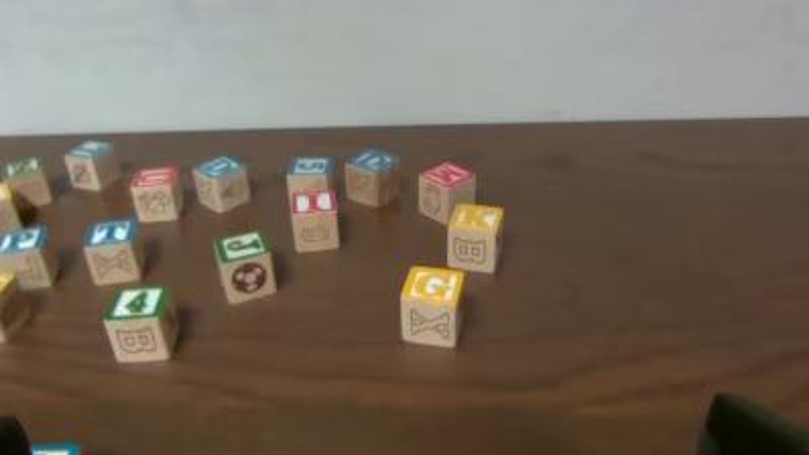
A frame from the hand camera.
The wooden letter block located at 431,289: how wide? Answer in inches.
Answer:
1.2 in
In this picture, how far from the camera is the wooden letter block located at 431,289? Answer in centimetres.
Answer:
Its depth is about 34.7 cm.
